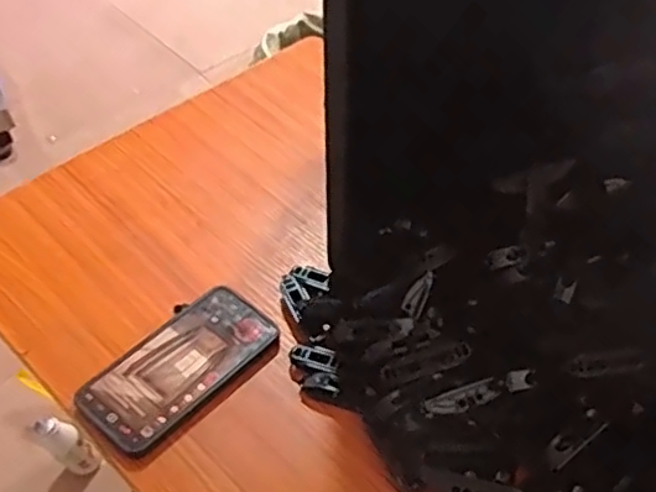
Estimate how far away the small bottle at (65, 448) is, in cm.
112.1
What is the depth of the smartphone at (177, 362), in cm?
59.4
